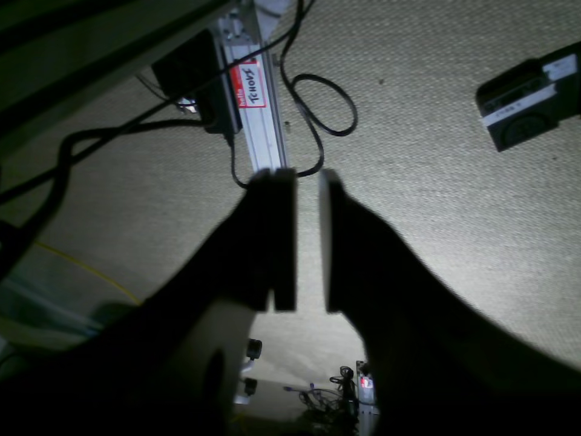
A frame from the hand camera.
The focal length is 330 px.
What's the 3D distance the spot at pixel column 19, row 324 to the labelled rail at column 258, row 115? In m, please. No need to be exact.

I'd say 1.77 m.

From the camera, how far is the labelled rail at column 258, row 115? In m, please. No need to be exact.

0.61 m from the camera.

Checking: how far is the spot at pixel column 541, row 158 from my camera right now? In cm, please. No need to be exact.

The spot at pixel column 541, row 158 sits about 63 cm away.

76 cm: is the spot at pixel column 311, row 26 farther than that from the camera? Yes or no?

No

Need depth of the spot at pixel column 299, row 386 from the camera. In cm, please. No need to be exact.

Around 155 cm.

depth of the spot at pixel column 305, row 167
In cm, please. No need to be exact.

Somewhere near 75 cm.

